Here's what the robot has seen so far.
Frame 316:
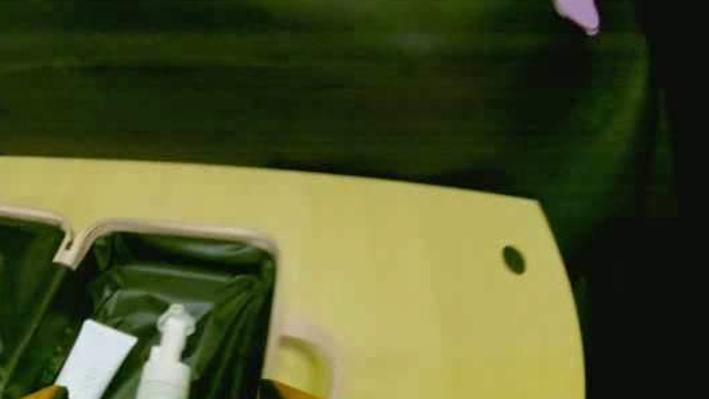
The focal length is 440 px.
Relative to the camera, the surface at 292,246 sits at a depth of 53.4cm.
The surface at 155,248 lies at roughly 40.5cm from the camera.
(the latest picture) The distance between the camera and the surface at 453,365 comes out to 44.7cm.
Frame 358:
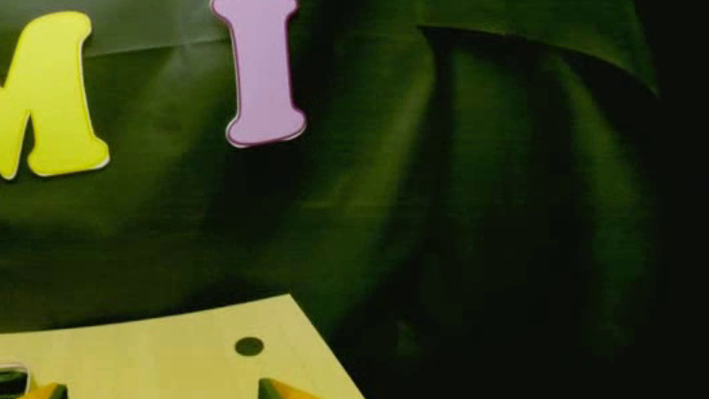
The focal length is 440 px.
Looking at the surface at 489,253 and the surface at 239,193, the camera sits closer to the surface at 239,193.
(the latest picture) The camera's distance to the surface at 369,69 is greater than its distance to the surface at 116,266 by 18.9cm.
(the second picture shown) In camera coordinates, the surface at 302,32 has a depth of 81.7cm.
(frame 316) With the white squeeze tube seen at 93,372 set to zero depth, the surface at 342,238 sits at 26.4cm.
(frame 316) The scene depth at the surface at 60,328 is 32.8cm.
